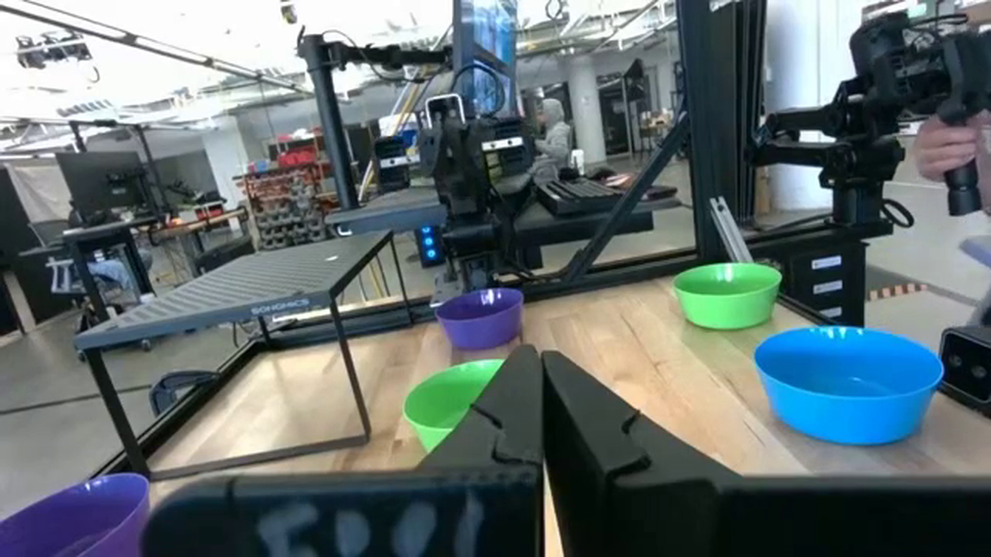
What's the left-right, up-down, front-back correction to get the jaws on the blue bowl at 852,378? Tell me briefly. Travel 27.7 centimeters right, 15.6 centimeters down and 25.9 centimeters forward.
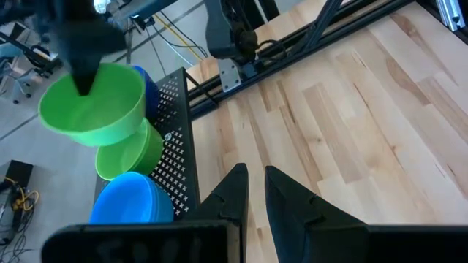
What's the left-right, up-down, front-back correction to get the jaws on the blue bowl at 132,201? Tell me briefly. Travel 17.1 centimeters left, 16.8 centimeters down and 21.1 centimeters forward.
